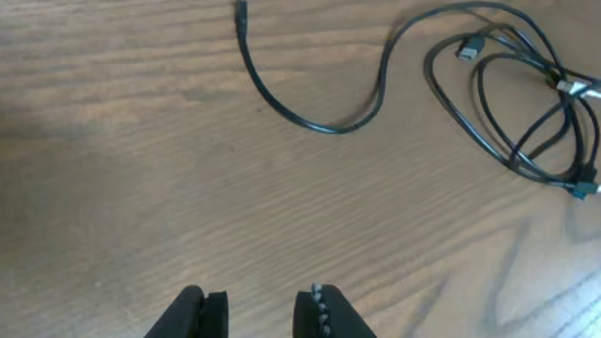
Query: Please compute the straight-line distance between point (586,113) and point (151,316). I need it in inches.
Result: About 18.9 inches
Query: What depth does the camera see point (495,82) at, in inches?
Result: About 18.6 inches
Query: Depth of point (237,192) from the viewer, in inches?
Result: About 12.1 inches
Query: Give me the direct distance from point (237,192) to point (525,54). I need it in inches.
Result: About 14.4 inches
